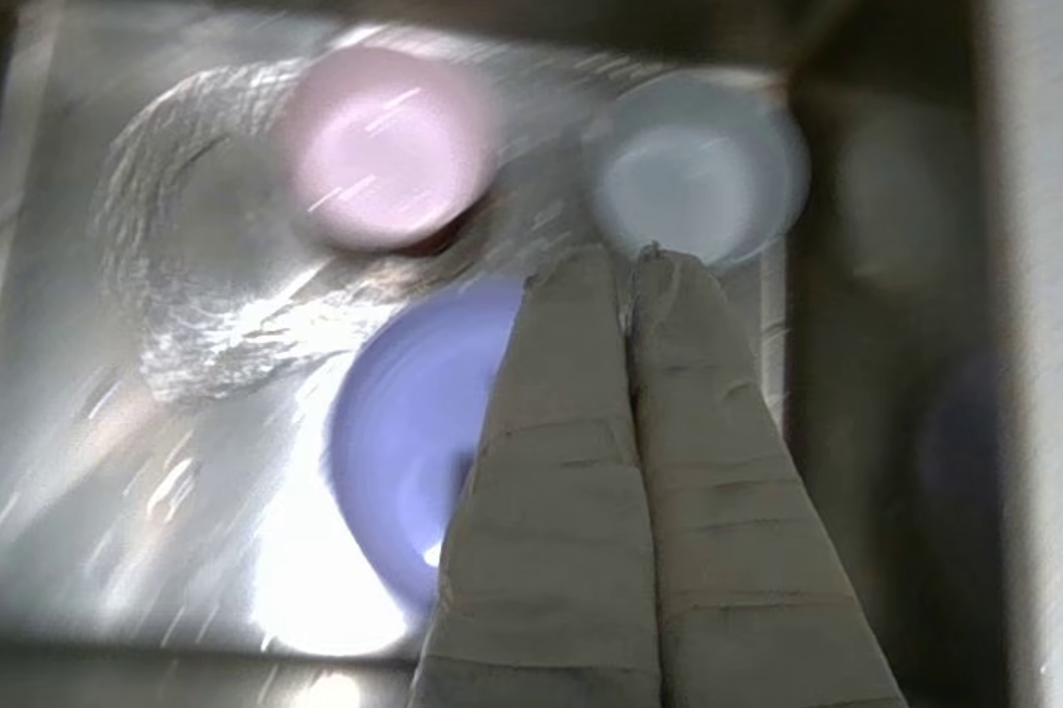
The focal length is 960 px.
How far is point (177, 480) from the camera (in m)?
0.536
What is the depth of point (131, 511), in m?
0.528
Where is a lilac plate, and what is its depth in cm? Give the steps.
Pixel: (411, 401)
Endpoints: (368, 557), (445, 292)
Span in the image = √((445 - 368)² + (557 - 292)²) = 276 px
True span ≈ 15.6 cm
Distance from the camera = focal length · true span / span in the image = 960 · 15.6 / 276 = 54.3 cm
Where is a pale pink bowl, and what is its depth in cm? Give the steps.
Pixel: (379, 129)
Endpoints: (383, 49), (383, 248)
Span in the image = 248 - 49 = 199 px
True span ≈ 12.1 cm
Distance from the camera = focal length · true span / span in the image = 960 · 12.1 / 199 = 58.4 cm
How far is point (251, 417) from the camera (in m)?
0.549
